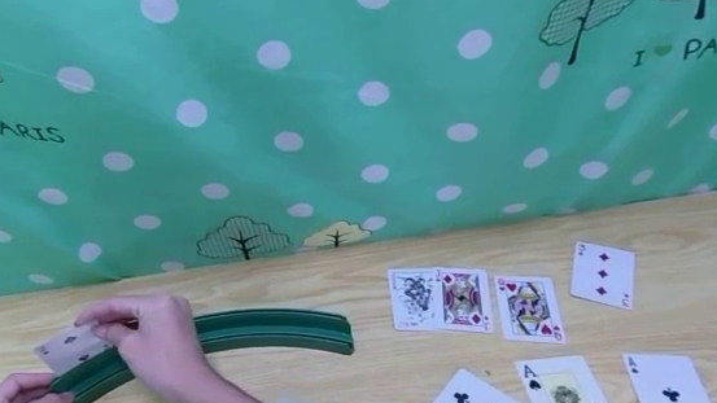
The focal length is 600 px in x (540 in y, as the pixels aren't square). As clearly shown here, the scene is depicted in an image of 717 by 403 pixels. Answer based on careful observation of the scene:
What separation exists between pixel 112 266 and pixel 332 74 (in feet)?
1.16

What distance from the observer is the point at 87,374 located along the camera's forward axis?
0.55 meters

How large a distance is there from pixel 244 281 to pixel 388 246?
172mm

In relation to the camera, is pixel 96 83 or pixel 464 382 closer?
pixel 96 83

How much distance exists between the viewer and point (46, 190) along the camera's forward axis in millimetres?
532

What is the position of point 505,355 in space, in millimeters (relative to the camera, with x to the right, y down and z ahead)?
(137, 162, 607)

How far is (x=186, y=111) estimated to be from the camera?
488 mm

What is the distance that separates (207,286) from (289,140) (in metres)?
0.23

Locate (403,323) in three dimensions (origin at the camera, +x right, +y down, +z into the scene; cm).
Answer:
(4.3, 13.6, 62.9)

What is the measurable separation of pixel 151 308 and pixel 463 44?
1.113 ft

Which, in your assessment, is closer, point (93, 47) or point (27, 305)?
point (93, 47)

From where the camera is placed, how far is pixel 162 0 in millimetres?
419

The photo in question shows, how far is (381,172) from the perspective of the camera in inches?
23.61

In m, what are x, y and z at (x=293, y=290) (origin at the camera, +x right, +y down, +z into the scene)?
(-0.072, 0.108, 0.661)

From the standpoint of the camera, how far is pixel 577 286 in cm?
67.1

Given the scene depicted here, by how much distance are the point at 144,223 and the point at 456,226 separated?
1.162 feet

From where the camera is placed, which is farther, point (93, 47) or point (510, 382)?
point (510, 382)

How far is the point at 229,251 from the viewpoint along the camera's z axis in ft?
2.19

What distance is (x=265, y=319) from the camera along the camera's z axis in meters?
0.58

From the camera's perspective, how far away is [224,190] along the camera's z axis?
0.57 m

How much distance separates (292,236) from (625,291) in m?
0.34
